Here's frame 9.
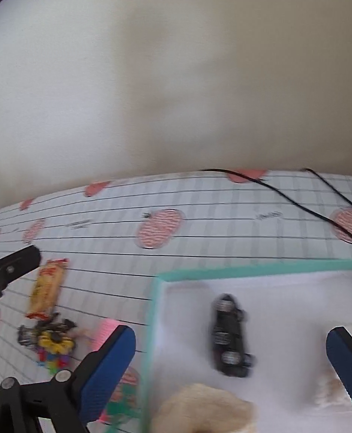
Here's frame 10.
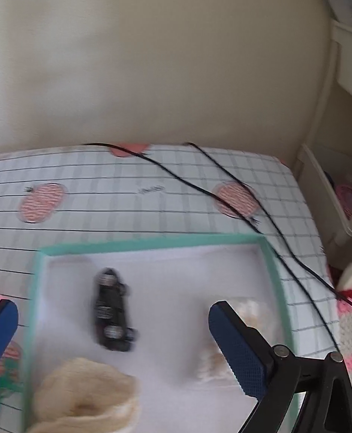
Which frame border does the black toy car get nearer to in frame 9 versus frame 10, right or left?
right
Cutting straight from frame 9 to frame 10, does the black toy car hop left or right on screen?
left
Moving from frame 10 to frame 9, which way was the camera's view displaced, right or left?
left
